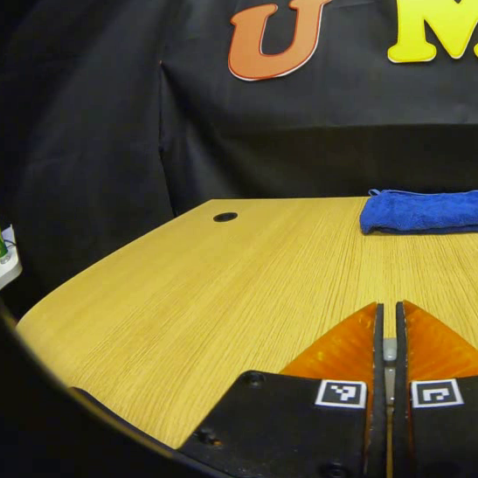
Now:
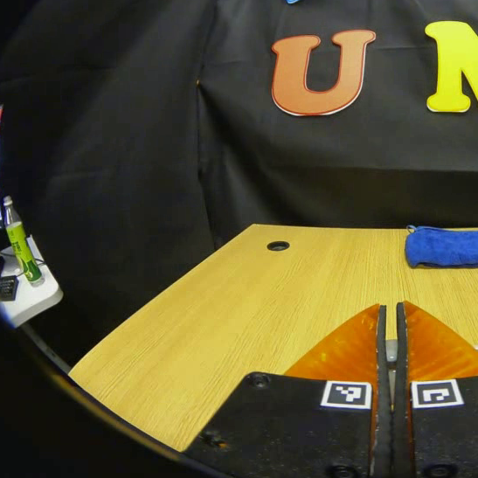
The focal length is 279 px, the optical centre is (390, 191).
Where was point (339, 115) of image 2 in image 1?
[294, 75]
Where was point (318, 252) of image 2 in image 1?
[266, 222]
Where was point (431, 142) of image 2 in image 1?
[394, 96]
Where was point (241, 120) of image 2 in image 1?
[200, 92]
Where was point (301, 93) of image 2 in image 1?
[255, 58]
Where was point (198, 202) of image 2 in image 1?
[161, 181]
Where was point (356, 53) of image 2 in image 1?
[312, 14]
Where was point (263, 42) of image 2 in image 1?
[223, 17]
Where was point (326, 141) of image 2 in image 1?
[280, 104]
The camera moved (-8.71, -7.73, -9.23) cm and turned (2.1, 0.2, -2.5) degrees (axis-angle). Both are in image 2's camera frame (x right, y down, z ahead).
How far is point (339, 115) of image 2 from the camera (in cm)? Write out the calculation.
Match in image 1: (294, 75)
Lens distortion: too large to triangulate
Estimated depth ≈ 69.5 cm
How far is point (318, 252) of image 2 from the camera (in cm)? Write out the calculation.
Match in image 1: (266, 222)
Lens distortion: too large to triangulate
Estimated depth ≈ 58.3 cm
